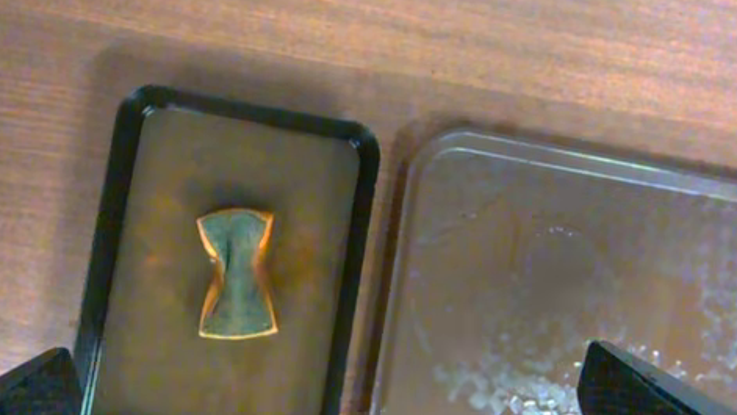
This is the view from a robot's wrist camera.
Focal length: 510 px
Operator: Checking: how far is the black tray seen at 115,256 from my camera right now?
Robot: 14.5 inches
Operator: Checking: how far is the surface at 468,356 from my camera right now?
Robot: 16.6 inches
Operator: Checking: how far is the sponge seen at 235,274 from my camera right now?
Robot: 14.4 inches
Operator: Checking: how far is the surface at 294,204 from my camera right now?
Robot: 15.6 inches
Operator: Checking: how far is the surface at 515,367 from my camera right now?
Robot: 16.8 inches
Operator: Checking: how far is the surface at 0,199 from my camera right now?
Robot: 14.1 inches
